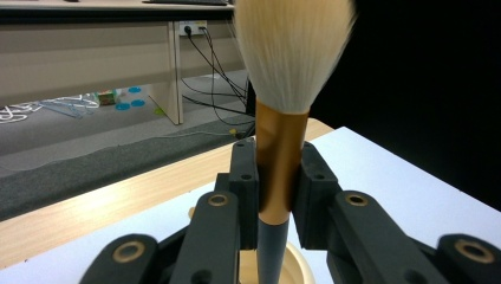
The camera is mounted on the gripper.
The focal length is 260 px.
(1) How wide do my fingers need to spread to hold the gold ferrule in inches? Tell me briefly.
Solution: 0.6 inches
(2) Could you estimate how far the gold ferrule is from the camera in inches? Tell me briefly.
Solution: Roughly 3.1 inches.
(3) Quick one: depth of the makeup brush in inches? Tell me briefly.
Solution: About 2.5 inches.
